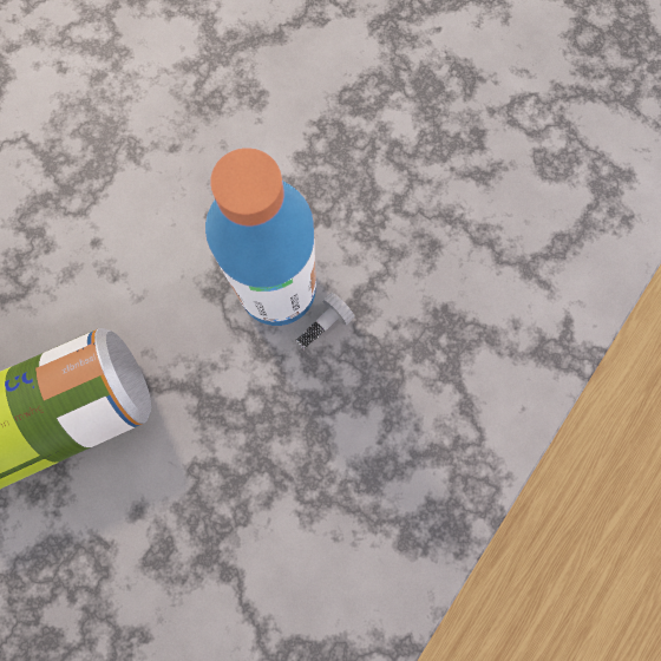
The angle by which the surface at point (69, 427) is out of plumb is 49°.
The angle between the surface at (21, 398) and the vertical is 83°.
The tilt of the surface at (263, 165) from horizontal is 0°.
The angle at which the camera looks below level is 79°.
